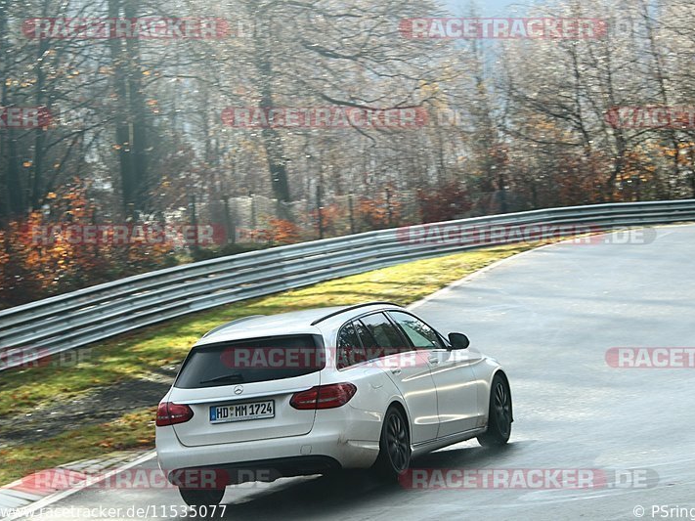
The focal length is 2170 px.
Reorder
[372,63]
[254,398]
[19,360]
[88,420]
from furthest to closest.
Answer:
[372,63]
[19,360]
[88,420]
[254,398]

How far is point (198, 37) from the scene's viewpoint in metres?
57.3

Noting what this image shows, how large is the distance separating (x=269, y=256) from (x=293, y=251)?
126 centimetres

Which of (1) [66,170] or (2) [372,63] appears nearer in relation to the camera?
(1) [66,170]

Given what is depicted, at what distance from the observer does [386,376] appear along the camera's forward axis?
17.2m

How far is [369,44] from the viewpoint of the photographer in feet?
222

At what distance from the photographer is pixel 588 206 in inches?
2458

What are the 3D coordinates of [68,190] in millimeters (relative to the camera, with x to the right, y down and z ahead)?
(-6925, -1749, 53898)

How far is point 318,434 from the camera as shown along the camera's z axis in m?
15.9

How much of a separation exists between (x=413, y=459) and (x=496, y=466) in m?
2.10

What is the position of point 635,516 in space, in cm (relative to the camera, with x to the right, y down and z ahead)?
(177, 157, 1329)

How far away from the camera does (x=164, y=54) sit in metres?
56.4

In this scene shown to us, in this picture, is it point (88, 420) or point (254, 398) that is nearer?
point (254, 398)

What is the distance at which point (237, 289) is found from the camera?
4397 centimetres

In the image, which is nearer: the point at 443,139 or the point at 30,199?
the point at 30,199

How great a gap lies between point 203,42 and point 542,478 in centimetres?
4198

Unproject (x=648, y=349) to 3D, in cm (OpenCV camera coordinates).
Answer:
(422, 125, 3040)

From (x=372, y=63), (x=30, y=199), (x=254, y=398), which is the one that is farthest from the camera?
(x=372, y=63)

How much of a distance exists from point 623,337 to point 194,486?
1617cm

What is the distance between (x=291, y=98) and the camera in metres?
65.9

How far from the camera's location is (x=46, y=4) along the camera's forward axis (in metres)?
50.4

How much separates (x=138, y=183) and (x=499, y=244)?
33.3ft

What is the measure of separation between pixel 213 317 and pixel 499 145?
113 feet
